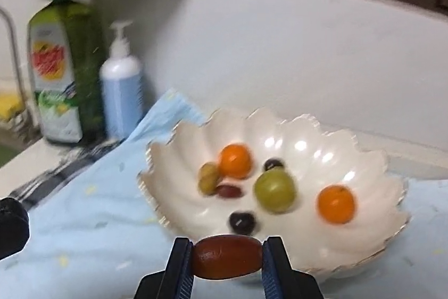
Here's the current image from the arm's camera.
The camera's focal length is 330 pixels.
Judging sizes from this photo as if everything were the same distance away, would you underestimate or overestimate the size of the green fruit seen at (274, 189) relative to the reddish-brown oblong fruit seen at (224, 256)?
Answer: underestimate
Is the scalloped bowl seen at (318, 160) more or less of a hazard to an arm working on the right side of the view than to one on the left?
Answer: more
